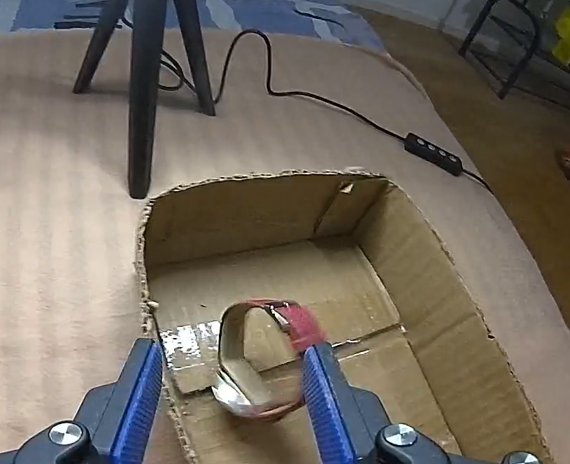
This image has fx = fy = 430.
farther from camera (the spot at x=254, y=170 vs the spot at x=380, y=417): spot at x=254, y=170
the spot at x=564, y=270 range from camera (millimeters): 1026
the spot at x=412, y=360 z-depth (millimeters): 263
